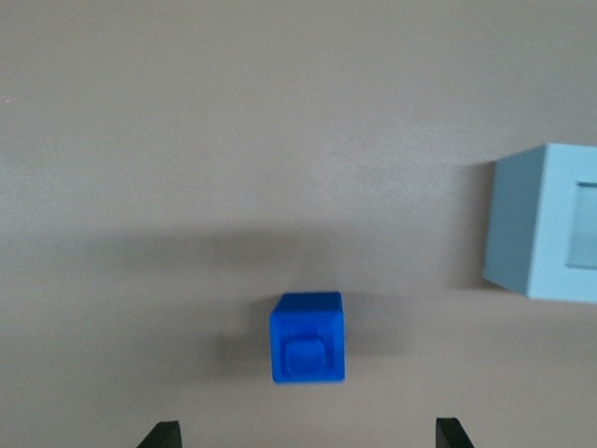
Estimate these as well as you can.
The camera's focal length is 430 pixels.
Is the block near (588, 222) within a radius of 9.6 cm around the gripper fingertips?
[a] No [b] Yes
a
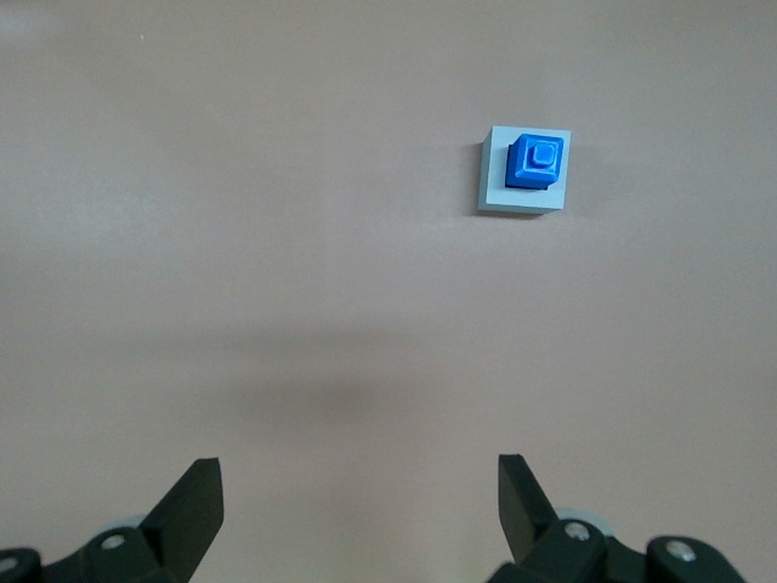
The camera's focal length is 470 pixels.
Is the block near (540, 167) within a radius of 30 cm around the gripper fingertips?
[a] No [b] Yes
a
